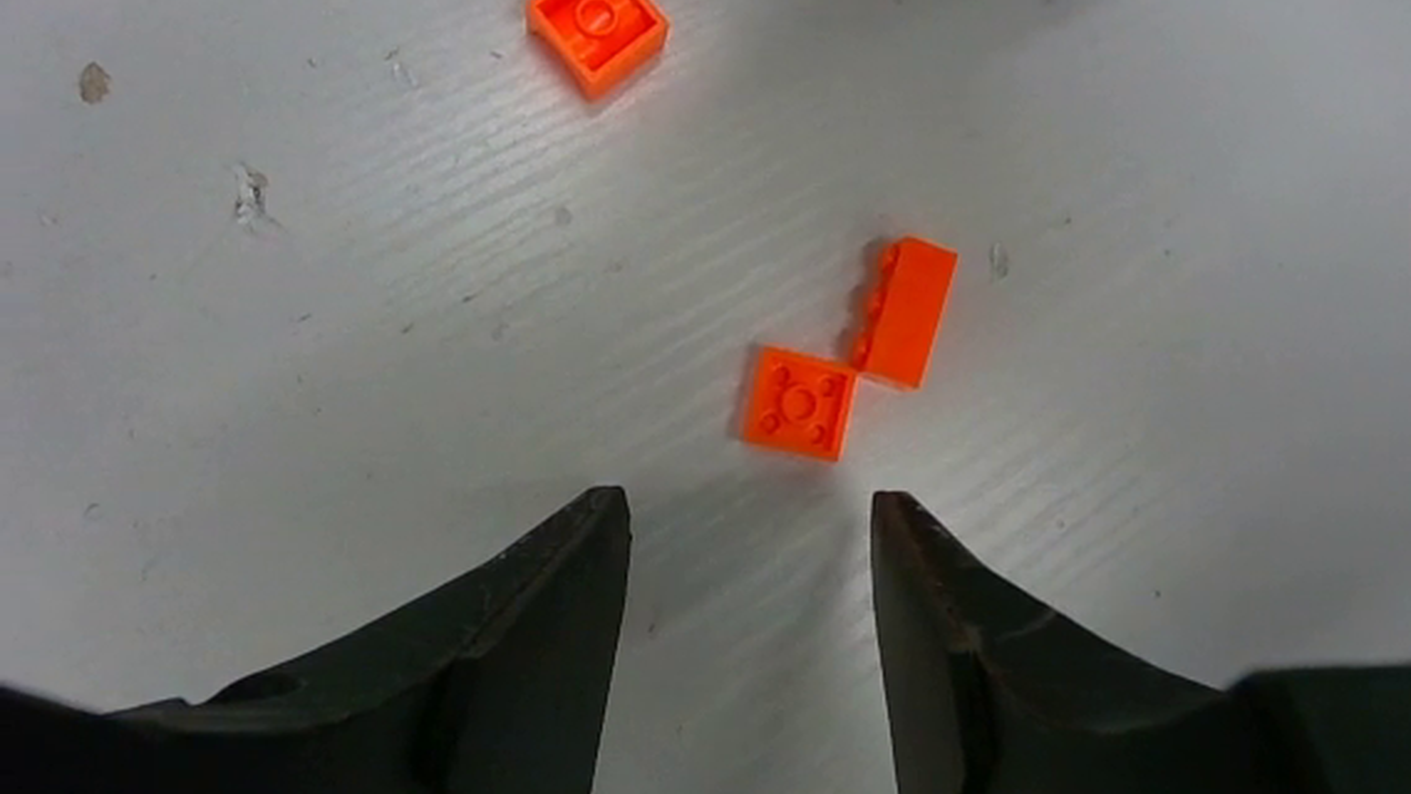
distance from camera to the small orange lego seen at column 598, row 21? Use centimetres. Leave out the unit.
15.0
What width must the gripper clear to close on the orange two-stud lego seen at column 906, row 303? Use centimetres. Leave out the unit.
1.2
How long is the orange two-stud lego seen at column 906, row 303 in actual size? Use centimetres. Leave out the unit.
2.4
How far is the small orange lego seen at column 598, row 21 from the orange two-stud lego seen at column 906, row 303? Use centimetres. Leave out the unit.
6.6
